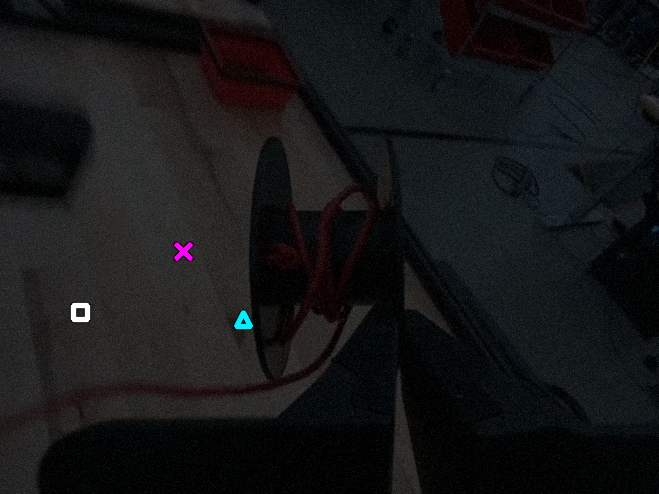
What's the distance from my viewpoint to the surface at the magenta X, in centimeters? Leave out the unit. 40.3
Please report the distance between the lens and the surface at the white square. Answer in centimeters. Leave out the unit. 33.4
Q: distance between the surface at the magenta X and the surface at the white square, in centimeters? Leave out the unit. 9.7
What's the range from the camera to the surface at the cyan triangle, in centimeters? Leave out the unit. 38.3
